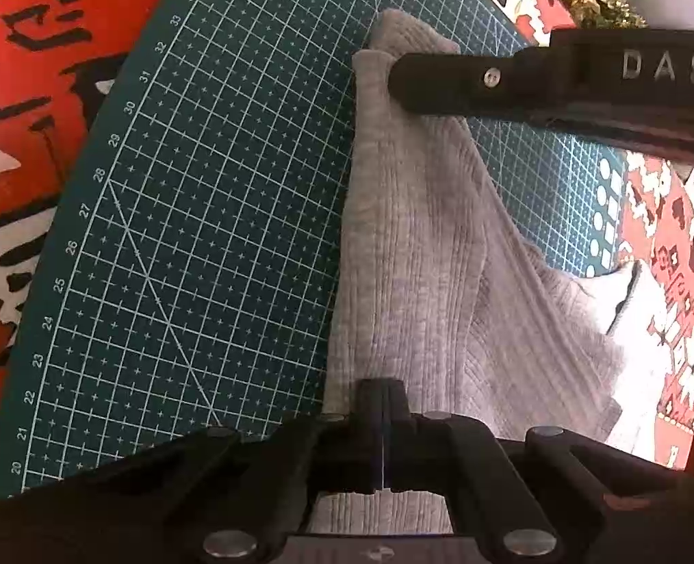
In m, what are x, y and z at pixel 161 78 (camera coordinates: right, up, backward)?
(-0.053, 0.057, -0.129)

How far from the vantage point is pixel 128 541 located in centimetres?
5.5

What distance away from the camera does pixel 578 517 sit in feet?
0.216

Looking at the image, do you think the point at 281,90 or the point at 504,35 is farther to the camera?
the point at 504,35

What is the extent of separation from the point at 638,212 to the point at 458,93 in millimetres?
266

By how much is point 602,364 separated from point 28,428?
0.913 feet

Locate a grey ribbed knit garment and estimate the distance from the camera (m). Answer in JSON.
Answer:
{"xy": [423, 251], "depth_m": 0.168}

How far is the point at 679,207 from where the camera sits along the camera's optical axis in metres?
0.404

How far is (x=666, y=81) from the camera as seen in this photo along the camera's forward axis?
0.274 ft

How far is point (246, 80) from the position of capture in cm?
14.6

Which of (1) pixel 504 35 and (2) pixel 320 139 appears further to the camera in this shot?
(1) pixel 504 35

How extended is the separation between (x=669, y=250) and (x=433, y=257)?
1.097ft

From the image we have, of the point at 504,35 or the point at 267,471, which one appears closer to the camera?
the point at 267,471

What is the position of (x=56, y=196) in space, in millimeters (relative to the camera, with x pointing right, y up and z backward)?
(-76, 22, -116)

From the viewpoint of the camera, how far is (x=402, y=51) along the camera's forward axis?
0.166m

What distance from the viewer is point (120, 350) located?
127mm

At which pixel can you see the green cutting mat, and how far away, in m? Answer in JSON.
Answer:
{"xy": [217, 183], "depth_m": 0.143}

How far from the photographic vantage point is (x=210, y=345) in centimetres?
14.3

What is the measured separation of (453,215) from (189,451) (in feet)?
0.409
